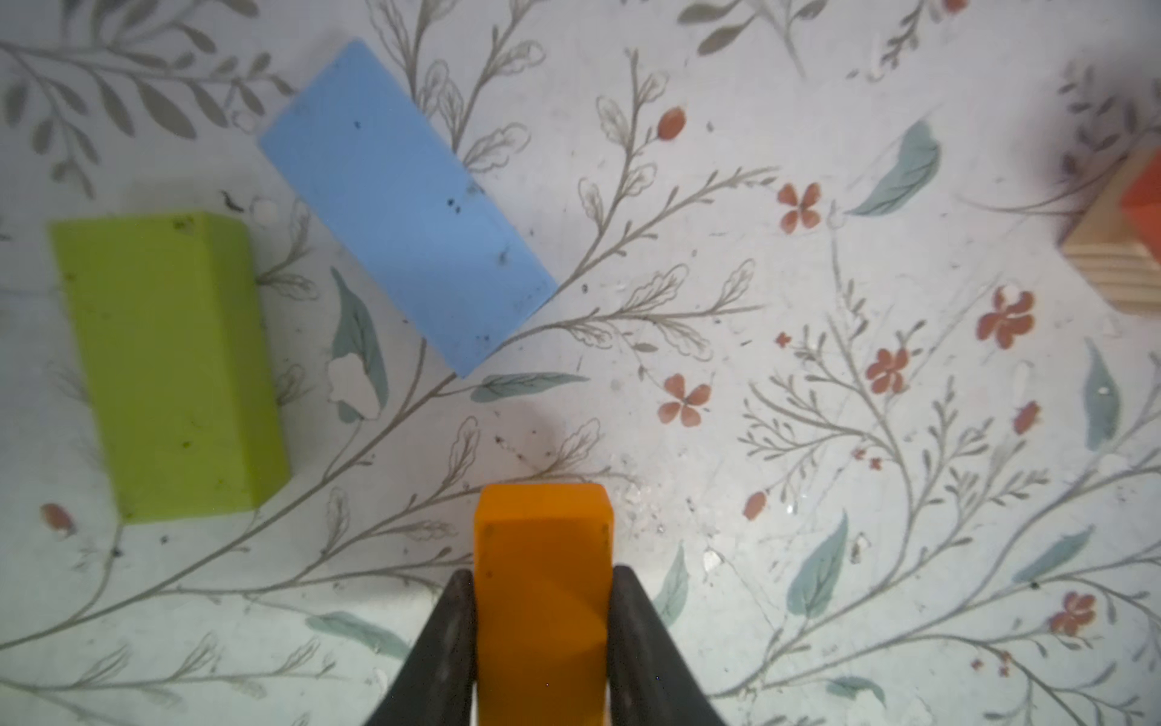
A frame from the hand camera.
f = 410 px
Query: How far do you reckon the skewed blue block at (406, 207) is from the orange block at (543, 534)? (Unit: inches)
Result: 2.7 in
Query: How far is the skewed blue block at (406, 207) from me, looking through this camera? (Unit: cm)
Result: 8.4 cm
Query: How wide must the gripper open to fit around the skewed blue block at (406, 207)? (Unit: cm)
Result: 2.9 cm
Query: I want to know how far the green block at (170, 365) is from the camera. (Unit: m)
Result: 0.085 m
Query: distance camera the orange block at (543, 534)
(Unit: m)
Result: 0.082 m
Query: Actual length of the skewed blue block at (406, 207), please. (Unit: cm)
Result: 7.5 cm
